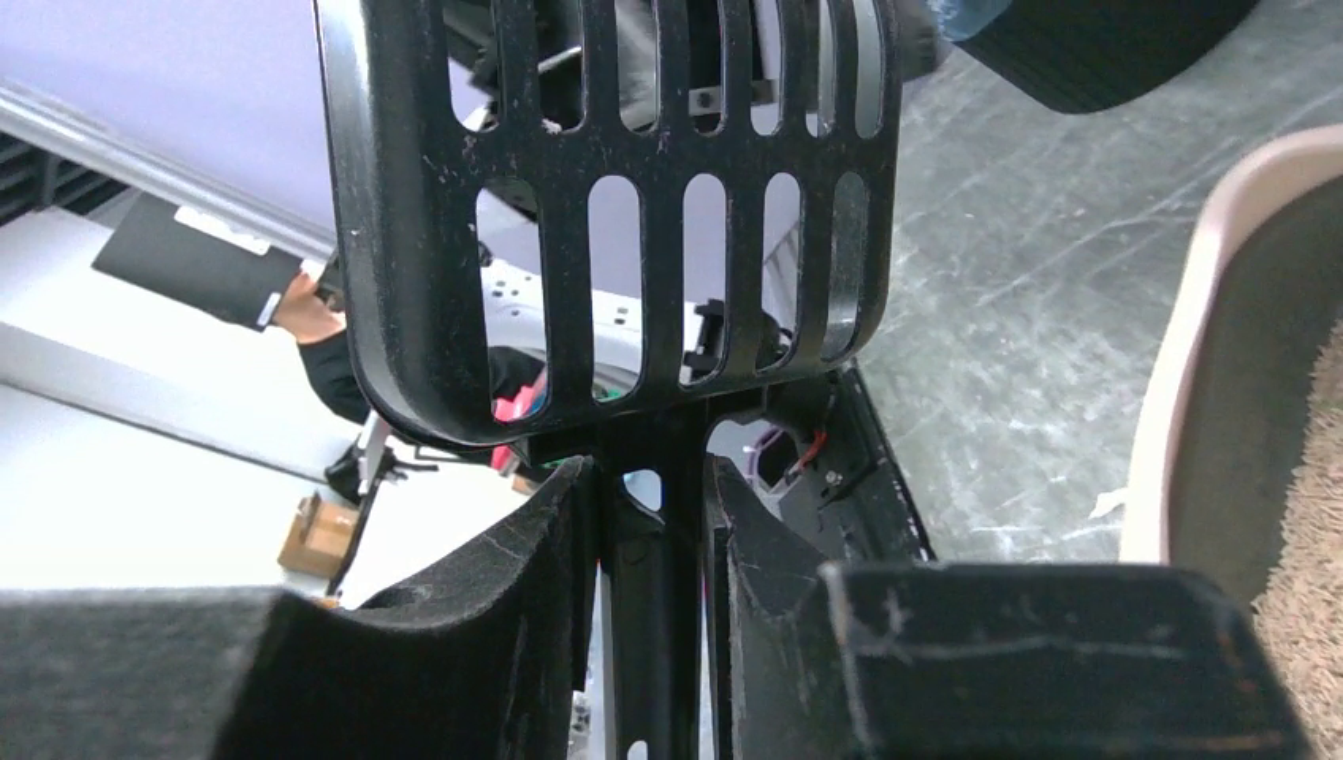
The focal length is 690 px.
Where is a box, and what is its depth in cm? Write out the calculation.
Position in the image: (319, 539)
Edges: (305, 574), (333, 503)
Apparent span = √((333 - 305)² + (574 - 503)²) = 76 px
Real span ≈ 34.4 cm
Depth = focal length · real span / apparent span = 690 · 34.4 / 76 = 312.3 cm
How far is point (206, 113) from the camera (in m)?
0.855
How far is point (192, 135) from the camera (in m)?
0.869
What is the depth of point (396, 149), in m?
0.089
